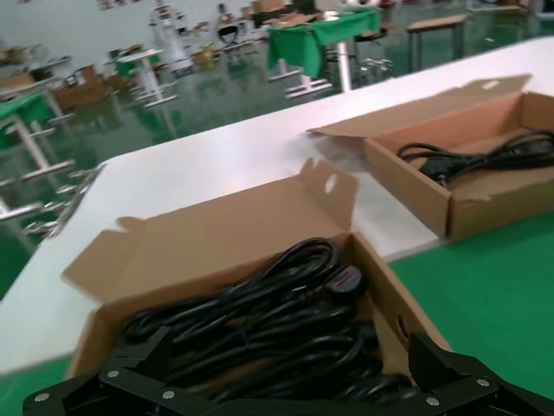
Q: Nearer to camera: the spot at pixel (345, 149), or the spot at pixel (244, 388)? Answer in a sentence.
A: The spot at pixel (244, 388) is the nearer one.
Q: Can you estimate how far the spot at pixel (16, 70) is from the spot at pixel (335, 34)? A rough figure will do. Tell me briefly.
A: Roughly 591 cm.
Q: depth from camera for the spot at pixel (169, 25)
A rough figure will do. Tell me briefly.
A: Close to 614 cm.
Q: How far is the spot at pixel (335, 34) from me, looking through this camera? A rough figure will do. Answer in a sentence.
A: The camera is 257 cm from the spot at pixel (335, 34).
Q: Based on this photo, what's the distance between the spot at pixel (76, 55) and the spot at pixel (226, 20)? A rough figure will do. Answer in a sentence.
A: It's about 278 cm.
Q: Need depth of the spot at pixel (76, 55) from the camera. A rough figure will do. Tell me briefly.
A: Roughly 602 cm from the viewpoint.
